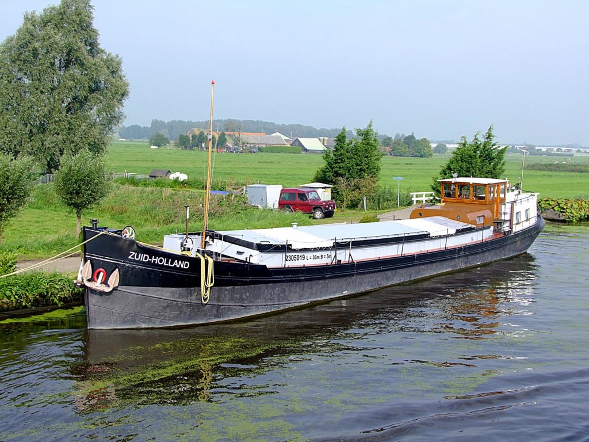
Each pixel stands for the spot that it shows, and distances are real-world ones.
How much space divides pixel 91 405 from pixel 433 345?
8207 millimetres

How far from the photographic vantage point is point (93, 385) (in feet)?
38.2

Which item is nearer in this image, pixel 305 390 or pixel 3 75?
pixel 305 390

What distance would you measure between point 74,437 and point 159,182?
40356 millimetres

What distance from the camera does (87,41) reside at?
43594 mm

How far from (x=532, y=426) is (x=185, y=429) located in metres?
6.16

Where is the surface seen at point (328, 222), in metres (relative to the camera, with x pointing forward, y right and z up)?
(32.69, 1.92, -0.08)

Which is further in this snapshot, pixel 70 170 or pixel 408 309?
pixel 70 170

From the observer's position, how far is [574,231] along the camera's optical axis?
34906 mm

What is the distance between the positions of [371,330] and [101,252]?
7306mm

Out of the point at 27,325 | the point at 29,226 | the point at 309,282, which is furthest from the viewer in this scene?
the point at 29,226

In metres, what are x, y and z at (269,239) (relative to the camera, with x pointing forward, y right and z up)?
(18.12, -0.78, -0.56)

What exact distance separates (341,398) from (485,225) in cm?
1588

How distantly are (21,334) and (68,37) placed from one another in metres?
33.5

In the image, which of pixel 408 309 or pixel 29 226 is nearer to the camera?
pixel 408 309

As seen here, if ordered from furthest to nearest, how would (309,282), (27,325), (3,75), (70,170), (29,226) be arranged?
(3,75) > (29,226) > (70,170) > (309,282) > (27,325)

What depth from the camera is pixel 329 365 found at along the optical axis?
13102 mm

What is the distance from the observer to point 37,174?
2672 centimetres

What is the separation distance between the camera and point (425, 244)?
21688 mm

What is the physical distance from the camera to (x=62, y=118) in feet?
135

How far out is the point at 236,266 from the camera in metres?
15.5

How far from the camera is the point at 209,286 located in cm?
1502

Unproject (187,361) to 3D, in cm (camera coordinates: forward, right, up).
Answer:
(1298, -237, -312)
